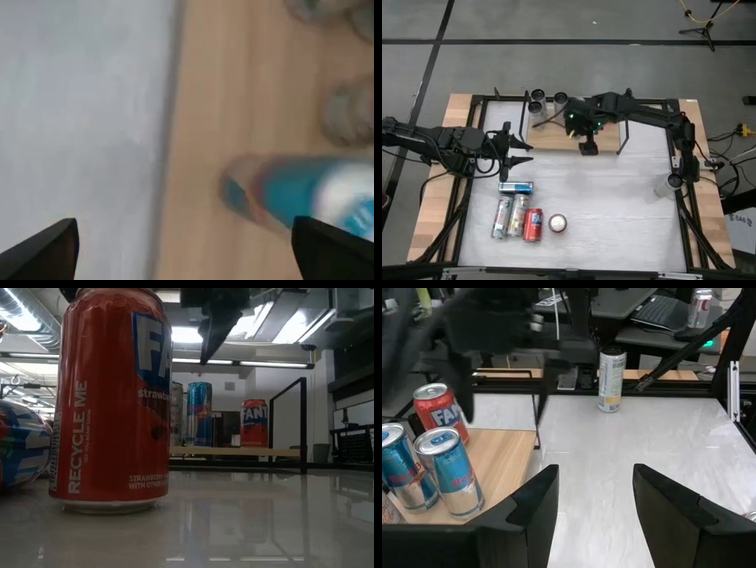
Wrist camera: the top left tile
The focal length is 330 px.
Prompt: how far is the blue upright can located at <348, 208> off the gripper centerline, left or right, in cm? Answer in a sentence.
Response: Measured left/right from the fingertips, the blue upright can located at <348, 208> sits 7.8 centimeters to the right.

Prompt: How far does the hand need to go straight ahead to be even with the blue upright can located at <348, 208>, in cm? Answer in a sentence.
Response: The remaining forward travel before the fingers are even with the blue upright can located at <348, 208> is 3.9 centimeters.

